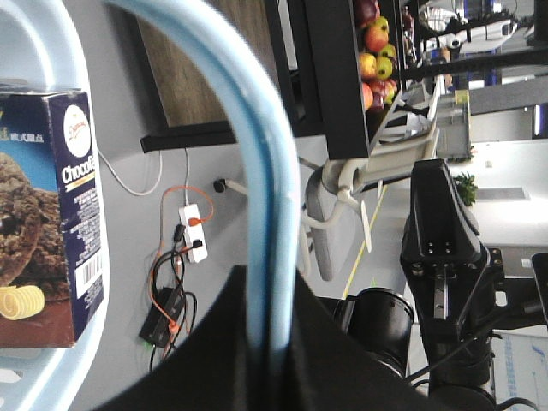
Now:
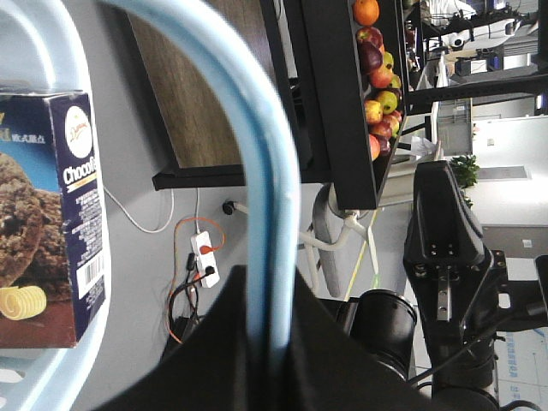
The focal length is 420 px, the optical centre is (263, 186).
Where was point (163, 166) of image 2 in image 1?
[152, 127]
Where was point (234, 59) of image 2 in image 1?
moved
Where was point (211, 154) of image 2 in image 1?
[200, 110]
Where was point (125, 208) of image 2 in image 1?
[111, 165]
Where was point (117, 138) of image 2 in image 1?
[105, 89]
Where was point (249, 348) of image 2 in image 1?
on the gripper
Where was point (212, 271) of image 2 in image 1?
[200, 245]
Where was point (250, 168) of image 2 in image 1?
moved
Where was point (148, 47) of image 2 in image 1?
out of view
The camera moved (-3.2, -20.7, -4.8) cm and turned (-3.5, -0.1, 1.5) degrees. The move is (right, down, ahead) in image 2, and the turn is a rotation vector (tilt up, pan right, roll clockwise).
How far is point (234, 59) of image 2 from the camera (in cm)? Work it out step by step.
Match in image 1: it moved, so can't triangulate
Depth by eye: about 7.5 cm
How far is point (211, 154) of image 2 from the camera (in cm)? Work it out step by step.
Match in image 1: (200, 110)
Lens distortion: small
Without the rotation = (200, 110) rotated by (3.5, 0.1, -1.5) degrees = (198, 85)
Shift in y = 85 - 154 = -69 px
Pixels from centre = 85 - 186 = -101 px
Depth = (focal length * move down - pixels from centre * move ahead) / shift = (420 * (-20.7) - (-101) * (-4.8)) / (-69) = (-8694 - 484.8) / (-69) = -9178.8 / (-69) = 133.0 cm
